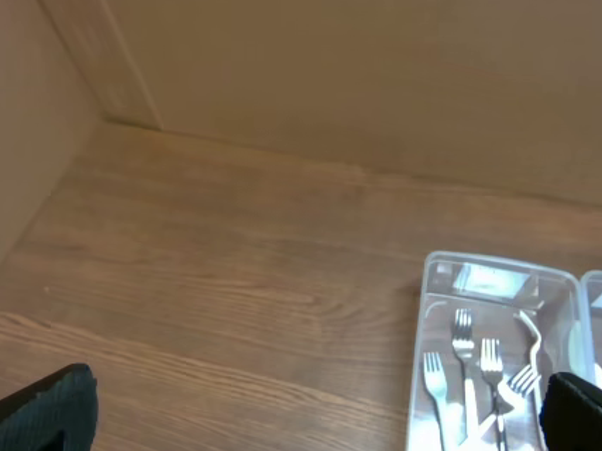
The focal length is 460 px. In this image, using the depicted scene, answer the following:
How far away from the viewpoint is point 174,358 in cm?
61.3

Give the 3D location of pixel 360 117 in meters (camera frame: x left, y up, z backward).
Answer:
(-0.089, 0.160, -0.678)

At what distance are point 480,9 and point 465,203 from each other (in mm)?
314

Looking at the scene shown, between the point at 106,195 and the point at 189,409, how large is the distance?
1.262 feet

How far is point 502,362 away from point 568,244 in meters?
0.226

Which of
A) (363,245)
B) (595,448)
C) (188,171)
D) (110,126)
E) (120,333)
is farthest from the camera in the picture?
(110,126)

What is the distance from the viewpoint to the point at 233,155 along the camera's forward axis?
803 millimetres

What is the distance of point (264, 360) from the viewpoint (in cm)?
60.5

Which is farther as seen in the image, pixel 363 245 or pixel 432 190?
pixel 432 190

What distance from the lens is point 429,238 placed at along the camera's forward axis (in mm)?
692

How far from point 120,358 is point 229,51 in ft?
1.449

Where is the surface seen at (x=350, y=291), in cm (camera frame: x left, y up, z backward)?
(-7.1, -9.4, -65.3)

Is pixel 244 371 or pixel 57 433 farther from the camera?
pixel 244 371

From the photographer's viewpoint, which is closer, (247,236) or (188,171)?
(247,236)

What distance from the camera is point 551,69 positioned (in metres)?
0.530

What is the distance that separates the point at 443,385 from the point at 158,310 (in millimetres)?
397

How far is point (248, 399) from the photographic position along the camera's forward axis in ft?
1.900

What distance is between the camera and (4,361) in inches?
24.59

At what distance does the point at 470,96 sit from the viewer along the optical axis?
0.595m

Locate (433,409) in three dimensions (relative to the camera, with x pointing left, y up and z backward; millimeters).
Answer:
(-165, -228, -559)

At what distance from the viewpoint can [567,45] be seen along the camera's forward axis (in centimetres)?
50.0

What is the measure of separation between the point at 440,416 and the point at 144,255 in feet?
1.551

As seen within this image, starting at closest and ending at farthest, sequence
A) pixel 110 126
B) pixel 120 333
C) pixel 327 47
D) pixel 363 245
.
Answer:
pixel 327 47 < pixel 120 333 < pixel 363 245 < pixel 110 126
